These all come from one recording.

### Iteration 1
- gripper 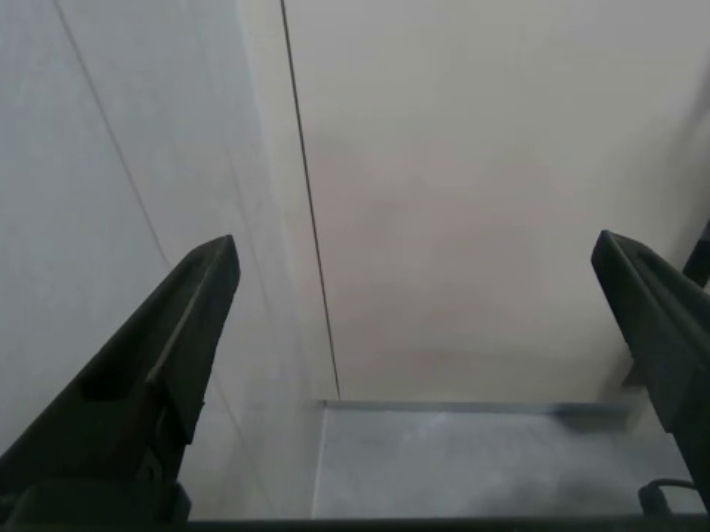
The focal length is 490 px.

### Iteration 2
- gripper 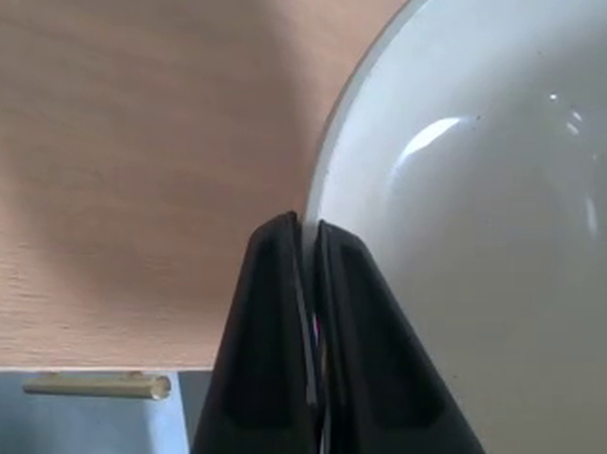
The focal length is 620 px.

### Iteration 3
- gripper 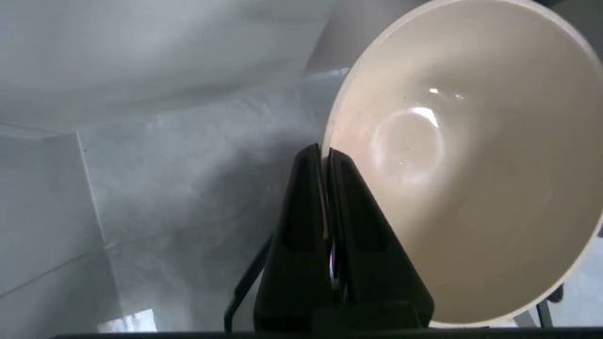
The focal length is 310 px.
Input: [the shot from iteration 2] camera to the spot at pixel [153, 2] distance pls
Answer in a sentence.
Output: The spot at pixel [153, 2] lies at roughly 17.6 centimeters from the camera.
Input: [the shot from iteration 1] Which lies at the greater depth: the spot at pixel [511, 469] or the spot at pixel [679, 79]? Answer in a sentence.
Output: Measured from the camera, the farther of the spot at pixel [511, 469] and the spot at pixel [679, 79] is the spot at pixel [511, 469].
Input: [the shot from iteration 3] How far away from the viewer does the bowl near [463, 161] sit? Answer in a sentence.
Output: The estimated depth of the bowl near [463, 161] from the camera is 17.9 centimeters.
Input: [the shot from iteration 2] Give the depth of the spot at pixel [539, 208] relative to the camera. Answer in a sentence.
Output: The scene depth at the spot at pixel [539, 208] is 17.5 centimeters.
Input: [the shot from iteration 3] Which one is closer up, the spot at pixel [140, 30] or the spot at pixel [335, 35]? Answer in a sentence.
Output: Of the spot at pixel [140, 30] and the spot at pixel [335, 35], the one in front from the camera's view is the spot at pixel [140, 30].
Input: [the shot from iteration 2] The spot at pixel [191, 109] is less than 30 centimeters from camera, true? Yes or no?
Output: yes
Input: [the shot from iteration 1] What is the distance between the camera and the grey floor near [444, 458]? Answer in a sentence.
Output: From the look of it, the grey floor near [444, 458] is 74.5 centimeters from the camera.
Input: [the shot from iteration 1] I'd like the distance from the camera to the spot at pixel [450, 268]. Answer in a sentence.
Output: The spot at pixel [450, 268] is at a depth of 49.5 centimeters.
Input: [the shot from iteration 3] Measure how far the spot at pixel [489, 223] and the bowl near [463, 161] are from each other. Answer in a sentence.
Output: distance from the spot at pixel [489, 223] to the bowl near [463, 161] is roughly 3.8 centimeters
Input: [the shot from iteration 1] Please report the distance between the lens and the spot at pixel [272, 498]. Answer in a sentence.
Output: Seen from the camera, the spot at pixel [272, 498] lies at a depth of 49.1 centimeters.
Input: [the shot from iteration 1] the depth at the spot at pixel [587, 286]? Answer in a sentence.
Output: The estimated depth of the spot at pixel [587, 286] from the camera is 52.1 centimeters.
